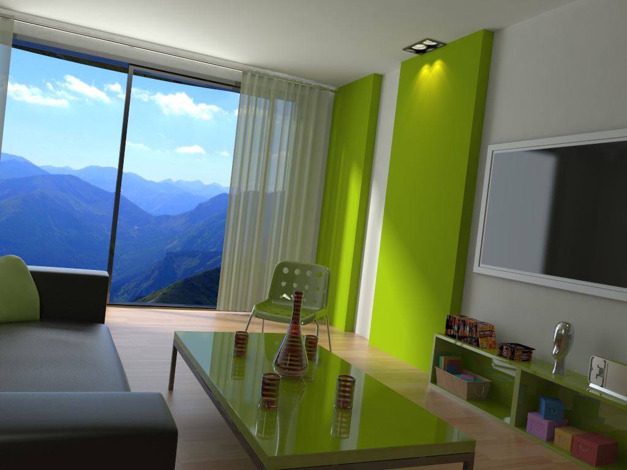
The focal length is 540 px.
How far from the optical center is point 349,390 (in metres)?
2.16

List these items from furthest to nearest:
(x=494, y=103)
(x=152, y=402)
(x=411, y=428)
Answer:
1. (x=494, y=103)
2. (x=411, y=428)
3. (x=152, y=402)

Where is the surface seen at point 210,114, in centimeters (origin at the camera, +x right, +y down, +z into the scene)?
(-221, -260, 1169)

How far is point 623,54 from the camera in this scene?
120 inches

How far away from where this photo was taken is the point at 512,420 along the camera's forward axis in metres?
3.18

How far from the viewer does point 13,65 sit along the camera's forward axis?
10157 millimetres

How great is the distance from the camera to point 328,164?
626 cm

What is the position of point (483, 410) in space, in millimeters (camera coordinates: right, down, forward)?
(1064, 1099, 3402)

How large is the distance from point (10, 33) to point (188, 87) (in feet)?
22.6

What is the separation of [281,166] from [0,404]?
499cm

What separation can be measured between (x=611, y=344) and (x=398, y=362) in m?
1.84

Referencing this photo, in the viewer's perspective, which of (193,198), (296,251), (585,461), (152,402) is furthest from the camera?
(193,198)

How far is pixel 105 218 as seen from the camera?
11177mm

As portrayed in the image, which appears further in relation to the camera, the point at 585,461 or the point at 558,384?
the point at 558,384

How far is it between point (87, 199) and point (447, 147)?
28.8ft

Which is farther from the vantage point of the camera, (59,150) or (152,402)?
(59,150)

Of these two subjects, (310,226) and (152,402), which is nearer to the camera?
(152,402)

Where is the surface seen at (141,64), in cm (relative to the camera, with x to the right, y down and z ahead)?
(-171, -170, 541)

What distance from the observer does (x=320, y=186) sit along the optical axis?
6298 millimetres

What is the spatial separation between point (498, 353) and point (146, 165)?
9.52m

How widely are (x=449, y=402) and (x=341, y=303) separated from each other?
7.22 feet

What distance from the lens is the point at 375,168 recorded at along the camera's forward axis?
5.47 meters

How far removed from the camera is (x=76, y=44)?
5169 mm
